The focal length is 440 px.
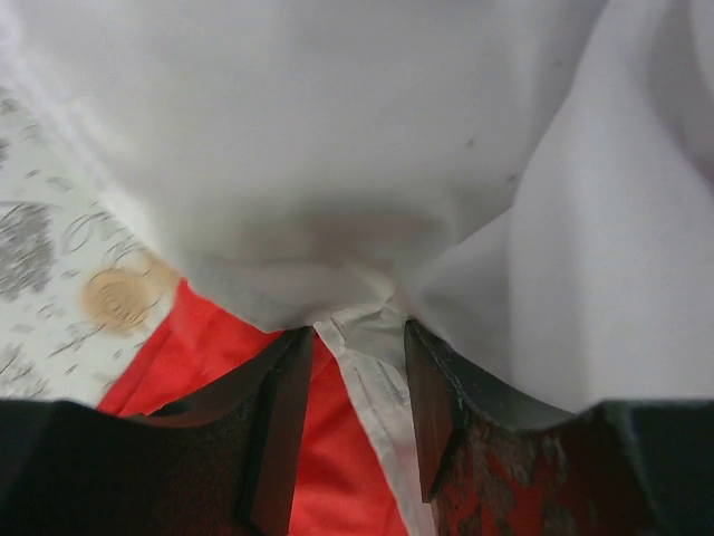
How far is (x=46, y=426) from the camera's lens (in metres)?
0.033

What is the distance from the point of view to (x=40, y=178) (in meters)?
0.172

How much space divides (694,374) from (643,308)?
0.032 m

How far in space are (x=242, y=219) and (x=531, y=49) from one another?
11.7 cm

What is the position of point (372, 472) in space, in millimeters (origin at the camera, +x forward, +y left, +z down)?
(172, -4, 79)

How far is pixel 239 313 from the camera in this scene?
0.166m

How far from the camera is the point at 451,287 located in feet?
0.521

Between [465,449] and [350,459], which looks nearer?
[465,449]

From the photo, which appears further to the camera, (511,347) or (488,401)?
(511,347)

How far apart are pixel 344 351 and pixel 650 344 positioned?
110mm

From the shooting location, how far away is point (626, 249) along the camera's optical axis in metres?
0.150

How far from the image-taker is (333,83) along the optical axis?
0.501 feet

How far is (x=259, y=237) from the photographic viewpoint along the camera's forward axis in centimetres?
16.5

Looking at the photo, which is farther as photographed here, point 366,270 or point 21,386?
point 21,386

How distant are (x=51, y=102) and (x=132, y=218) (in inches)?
2.00

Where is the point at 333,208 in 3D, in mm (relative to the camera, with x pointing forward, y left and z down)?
(159, 10, -24)

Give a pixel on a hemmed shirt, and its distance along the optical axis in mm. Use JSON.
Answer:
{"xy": [336, 135], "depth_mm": 156}

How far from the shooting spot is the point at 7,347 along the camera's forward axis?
194 millimetres
